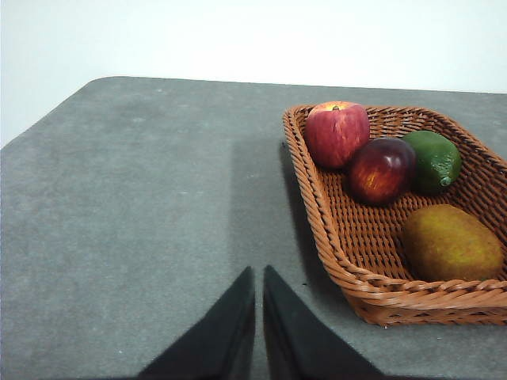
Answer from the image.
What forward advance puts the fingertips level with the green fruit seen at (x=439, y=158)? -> Approximately 0.227 m.
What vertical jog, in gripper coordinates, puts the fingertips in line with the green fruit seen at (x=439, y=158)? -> 0.021 m down.
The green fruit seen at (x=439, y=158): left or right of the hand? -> Right.
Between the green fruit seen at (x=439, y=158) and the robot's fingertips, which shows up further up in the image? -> The green fruit seen at (x=439, y=158).
